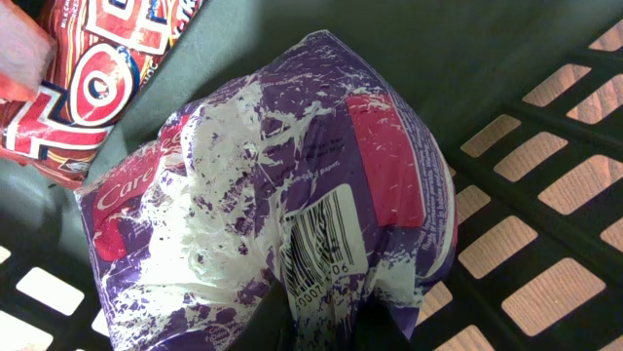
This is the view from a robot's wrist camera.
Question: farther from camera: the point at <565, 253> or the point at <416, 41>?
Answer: point at <416, 41>

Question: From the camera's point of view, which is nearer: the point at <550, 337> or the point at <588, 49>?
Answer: point at <550, 337>

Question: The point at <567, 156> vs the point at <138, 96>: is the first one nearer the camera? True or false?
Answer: true

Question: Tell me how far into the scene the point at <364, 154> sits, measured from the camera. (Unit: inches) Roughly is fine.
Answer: 3

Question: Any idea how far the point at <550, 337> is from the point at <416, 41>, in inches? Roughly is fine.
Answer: 5

